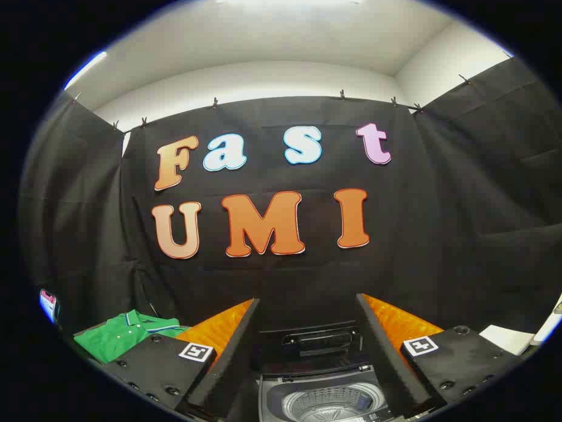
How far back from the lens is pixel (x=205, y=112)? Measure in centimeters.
116.0 centimeters
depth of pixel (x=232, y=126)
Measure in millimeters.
1109 millimeters
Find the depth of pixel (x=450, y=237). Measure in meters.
0.825 meters
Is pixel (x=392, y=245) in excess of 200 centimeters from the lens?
no
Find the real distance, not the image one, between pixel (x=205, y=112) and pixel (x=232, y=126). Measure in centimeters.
30.1 centimeters
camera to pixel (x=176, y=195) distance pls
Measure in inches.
40.7 inches
